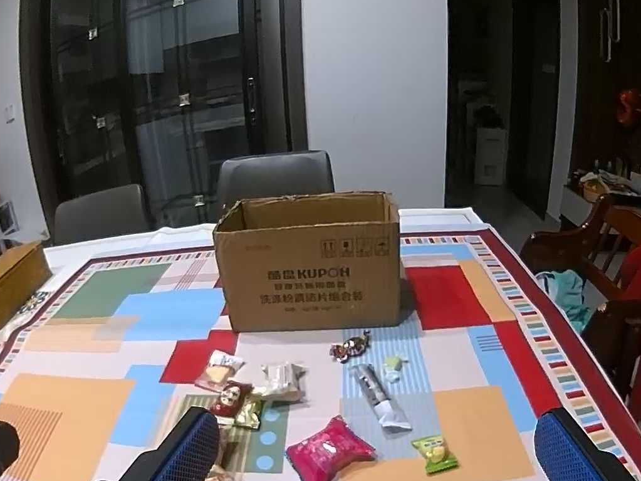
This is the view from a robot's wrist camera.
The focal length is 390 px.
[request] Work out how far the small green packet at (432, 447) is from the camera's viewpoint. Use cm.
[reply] It's roughly 34.3 cm from the lens.
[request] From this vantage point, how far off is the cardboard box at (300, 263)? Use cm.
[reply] It's 46.4 cm away.
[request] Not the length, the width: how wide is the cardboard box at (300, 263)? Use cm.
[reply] Looks like 22.8 cm.
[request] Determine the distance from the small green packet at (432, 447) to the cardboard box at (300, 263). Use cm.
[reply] About 26.3 cm apart.
